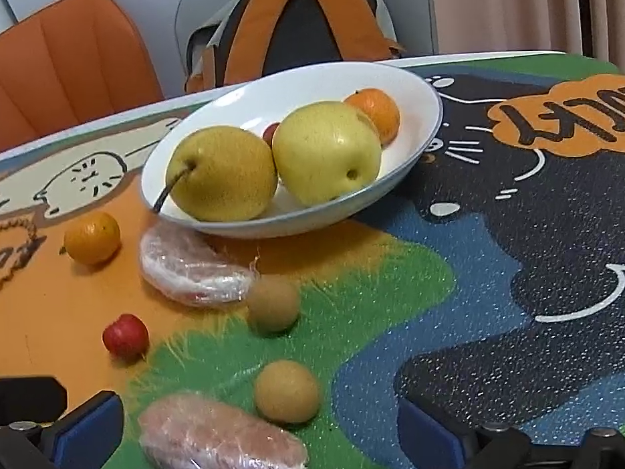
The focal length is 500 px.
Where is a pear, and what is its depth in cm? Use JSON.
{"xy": [223, 176], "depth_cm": 25.8}
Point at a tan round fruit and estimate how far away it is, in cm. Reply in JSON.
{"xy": [286, 388], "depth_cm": 20.0}
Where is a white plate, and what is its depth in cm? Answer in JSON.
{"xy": [264, 101], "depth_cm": 39.5}
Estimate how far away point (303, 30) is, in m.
0.69
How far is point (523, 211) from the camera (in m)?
0.25
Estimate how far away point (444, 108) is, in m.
0.36
